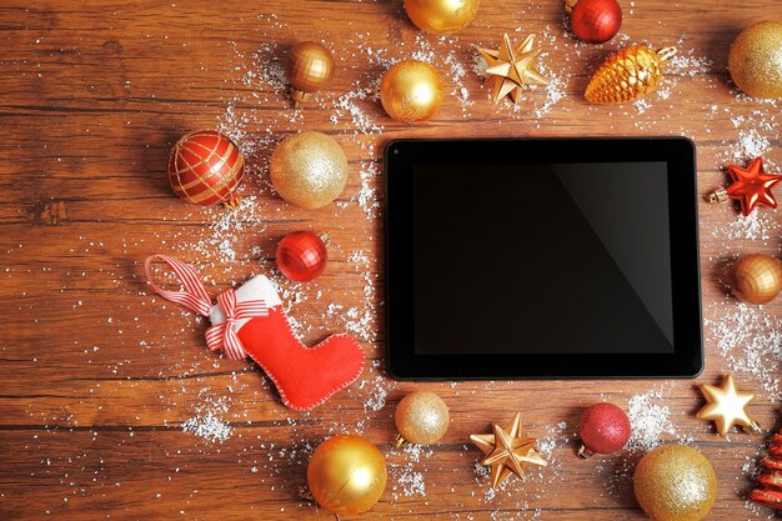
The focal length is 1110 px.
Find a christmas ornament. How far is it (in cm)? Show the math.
Position in the image: (267, 337)
Opposite edges: (148, 260), (347, 385)
Span in pixels = sqrt((347 - 148)**2 + (385 - 260)**2) = 235 px
True span ~ 18.3 cm
Distance from the camera = focal length * true span / span in pixels = 1110 * 18.3 / 235 = 86.4 cm
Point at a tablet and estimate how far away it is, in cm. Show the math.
Position in the image: (542, 260)
Opposite edges: (387, 258), (697, 260)
Span in pixels = sqrt((697 - 387)**2 + (260 - 258)**2) = 310 px
True span ~ 24.1 cm
Distance from the camera = focal length * true span / span in pixels = 1110 * 24.1 / 310 = 86.3 cm
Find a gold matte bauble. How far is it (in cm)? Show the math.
Position in the image: (346, 475)
Opposite edges: (315, 499), (379, 450)
Span in pixels = sqrt((379 - 315)**2 + (499 - 450)**2) = 81 px
True span ~ 5.9 cm
Distance from the camera = focal length * true span / span in pixels = 1110 * 5.9 / 81 = 80.9 cm
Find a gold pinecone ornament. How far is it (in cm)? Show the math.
Position in the image: (627, 75)
Opposite edges: (585, 98), (675, 49)
Span in pixels = sqrt((675 - 585)**2 + (98 - 49)**2) = 102 px
True span ~ 7.9 cm
Distance from the camera = focal length * true span / span in pixels = 1110 * 7.9 / 102 = 86.0 cm
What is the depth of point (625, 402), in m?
0.876
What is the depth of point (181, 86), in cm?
88.5
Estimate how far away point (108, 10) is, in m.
0.888
